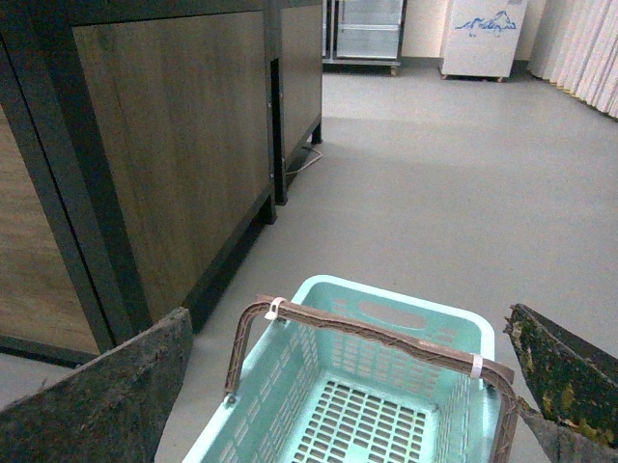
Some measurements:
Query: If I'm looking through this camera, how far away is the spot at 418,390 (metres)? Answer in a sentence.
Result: The distance from the camera to the spot at 418,390 is 0.627 m.
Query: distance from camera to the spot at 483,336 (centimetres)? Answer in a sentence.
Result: Along the camera's viewing axis, the spot at 483,336 is 51.5 cm out.
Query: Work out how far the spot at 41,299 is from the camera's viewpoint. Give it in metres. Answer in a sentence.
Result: Measured from the camera, the spot at 41,299 is 0.579 m away.
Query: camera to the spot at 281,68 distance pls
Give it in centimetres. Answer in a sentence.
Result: Along the camera's viewing axis, the spot at 281,68 is 105.5 cm out.
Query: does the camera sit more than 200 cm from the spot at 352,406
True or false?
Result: false
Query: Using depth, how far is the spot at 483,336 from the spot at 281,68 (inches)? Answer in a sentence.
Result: The direct distance between the spot at 483,336 and the spot at 281,68 works out to 34.0 in.
